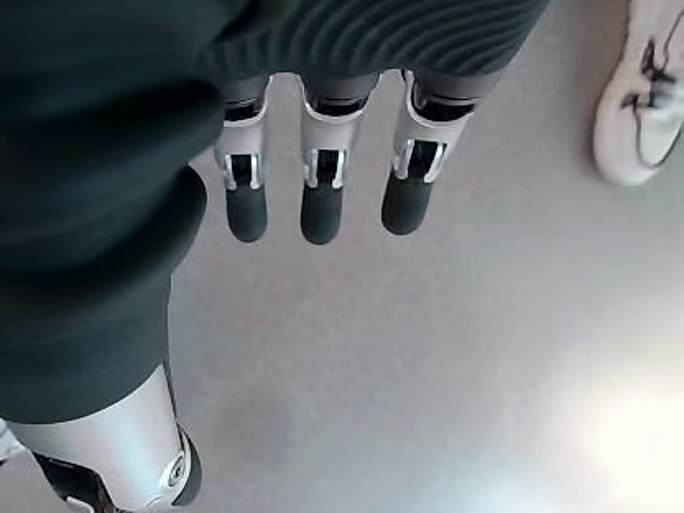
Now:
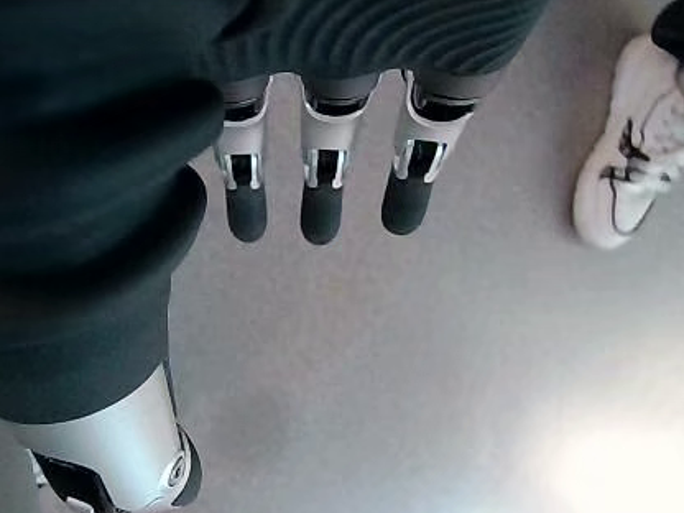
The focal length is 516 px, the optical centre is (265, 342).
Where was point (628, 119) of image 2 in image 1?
[650, 39]
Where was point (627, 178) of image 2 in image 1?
[651, 104]
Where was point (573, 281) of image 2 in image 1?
[596, 225]
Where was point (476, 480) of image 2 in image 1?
[499, 443]
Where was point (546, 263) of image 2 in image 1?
[566, 207]
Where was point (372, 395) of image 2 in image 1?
[384, 359]
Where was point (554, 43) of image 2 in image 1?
out of view
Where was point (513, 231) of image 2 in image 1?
[528, 173]
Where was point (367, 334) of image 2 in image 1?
[375, 295]
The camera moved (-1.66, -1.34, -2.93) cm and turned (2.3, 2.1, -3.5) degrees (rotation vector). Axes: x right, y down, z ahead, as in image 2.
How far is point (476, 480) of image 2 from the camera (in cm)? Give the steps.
Same point in image 1: (499, 443)
Lens distortion: small
With the camera's turn undone = (499, 443) rotated by (-2.3, -2.1, 3.5) degrees = (471, 476)
Shift in x = 471 - 476 = -5 px, too small to triangulate
Depth ≈ 68.3 cm
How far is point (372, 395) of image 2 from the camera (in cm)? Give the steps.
Same point in image 1: (384, 359)
Lens distortion: small
With the camera's turn undone = (384, 359) rotated by (-2.3, -2.1, 3.5) degrees = (363, 386)
Shift in x = 363 - 372 = -9 px, too small to triangulate
Depth ≈ 64.2 cm
